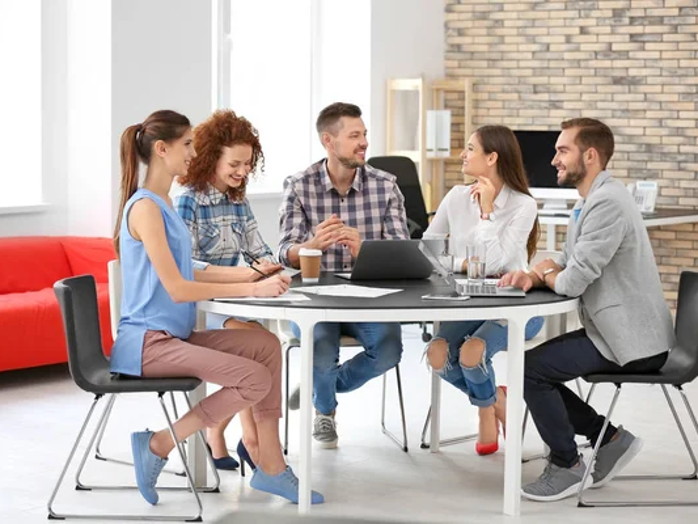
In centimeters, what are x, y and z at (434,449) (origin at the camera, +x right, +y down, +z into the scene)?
(31, 69, 481)

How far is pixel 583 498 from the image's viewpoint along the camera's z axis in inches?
165

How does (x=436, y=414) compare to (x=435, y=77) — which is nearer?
(x=436, y=414)

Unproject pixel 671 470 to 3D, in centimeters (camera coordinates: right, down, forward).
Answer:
(111, 72, 455)

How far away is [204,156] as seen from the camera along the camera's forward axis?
4365 mm

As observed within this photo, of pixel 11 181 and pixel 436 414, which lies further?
pixel 11 181

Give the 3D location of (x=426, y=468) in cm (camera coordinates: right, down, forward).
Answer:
(27, 72, 459)

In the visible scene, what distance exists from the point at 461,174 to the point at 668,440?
461 cm

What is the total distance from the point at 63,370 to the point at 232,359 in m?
2.88

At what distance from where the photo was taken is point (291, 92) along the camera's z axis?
875 centimetres

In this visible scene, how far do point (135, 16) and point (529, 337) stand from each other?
3516mm

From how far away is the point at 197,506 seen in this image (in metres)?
4.07

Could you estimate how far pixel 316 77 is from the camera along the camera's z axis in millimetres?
8902

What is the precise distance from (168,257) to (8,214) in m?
3.34

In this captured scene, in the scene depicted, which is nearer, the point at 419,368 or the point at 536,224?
the point at 536,224

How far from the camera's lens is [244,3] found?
8.31 m

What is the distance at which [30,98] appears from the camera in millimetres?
7055

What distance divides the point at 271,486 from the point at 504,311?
0.91 meters

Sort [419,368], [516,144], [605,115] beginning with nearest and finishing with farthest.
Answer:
[516,144] → [419,368] → [605,115]

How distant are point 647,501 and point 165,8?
4.16 metres

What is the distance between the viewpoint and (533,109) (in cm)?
913

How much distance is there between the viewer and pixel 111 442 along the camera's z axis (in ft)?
16.1

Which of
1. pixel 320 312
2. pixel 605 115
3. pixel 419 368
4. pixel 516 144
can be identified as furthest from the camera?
pixel 605 115
